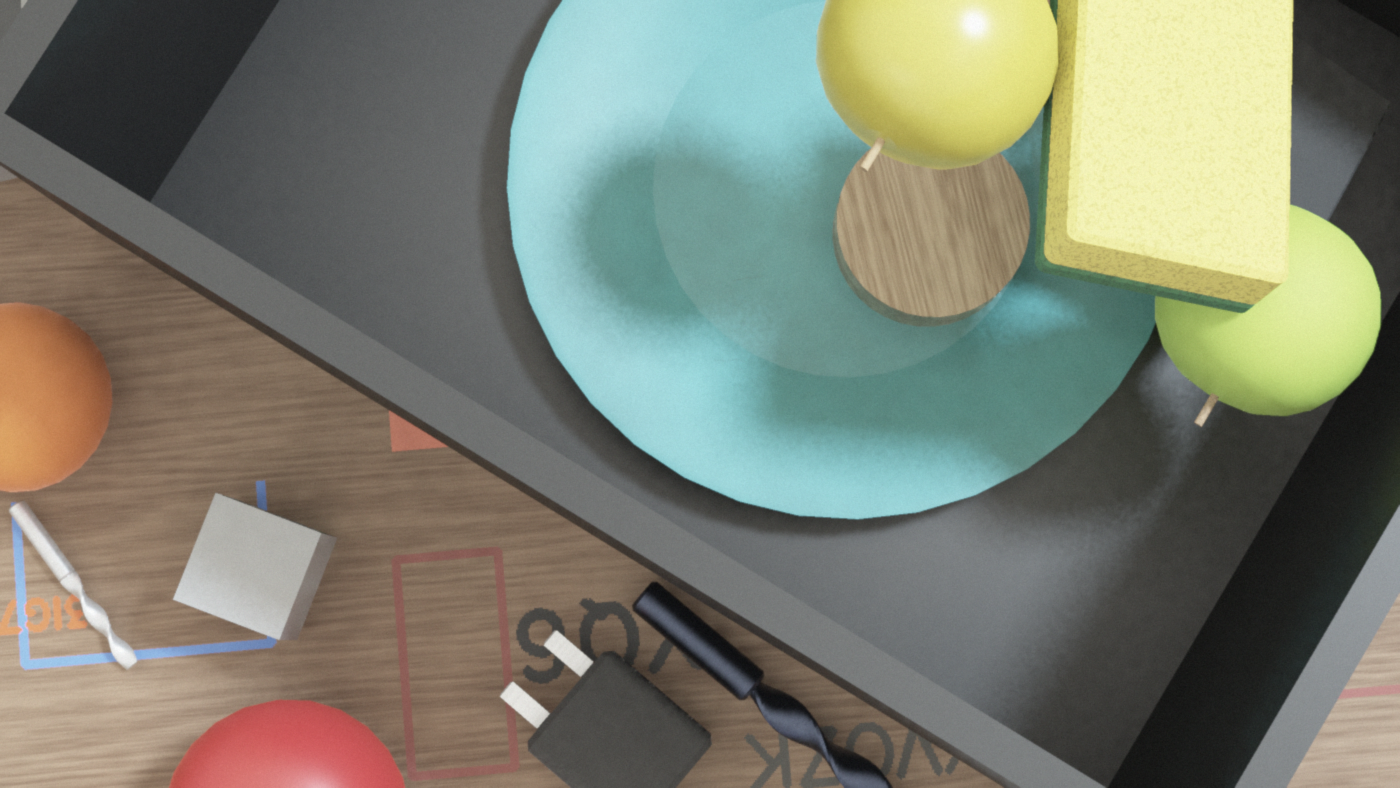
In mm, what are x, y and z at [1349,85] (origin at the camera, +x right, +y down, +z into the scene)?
(214, -101, 815)

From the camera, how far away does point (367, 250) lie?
838 mm

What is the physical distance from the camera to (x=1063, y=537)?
0.829 metres

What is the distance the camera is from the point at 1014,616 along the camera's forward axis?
32.55 inches

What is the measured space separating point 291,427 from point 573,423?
95 mm

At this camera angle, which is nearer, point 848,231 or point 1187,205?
point 1187,205

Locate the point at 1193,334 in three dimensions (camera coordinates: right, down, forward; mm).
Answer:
(143, -17, 717)

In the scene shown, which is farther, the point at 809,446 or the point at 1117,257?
the point at 809,446

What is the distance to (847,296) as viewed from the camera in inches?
32.80

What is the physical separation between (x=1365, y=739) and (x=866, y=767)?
167 mm

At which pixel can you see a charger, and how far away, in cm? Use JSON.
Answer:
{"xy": [610, 726], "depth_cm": 80.2}

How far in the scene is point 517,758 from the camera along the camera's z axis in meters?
0.825

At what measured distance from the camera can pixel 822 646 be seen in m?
0.660

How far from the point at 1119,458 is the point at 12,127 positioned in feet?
1.234

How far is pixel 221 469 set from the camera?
83.4 cm

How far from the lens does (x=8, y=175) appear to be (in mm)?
838

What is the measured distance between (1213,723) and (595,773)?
0.200 meters
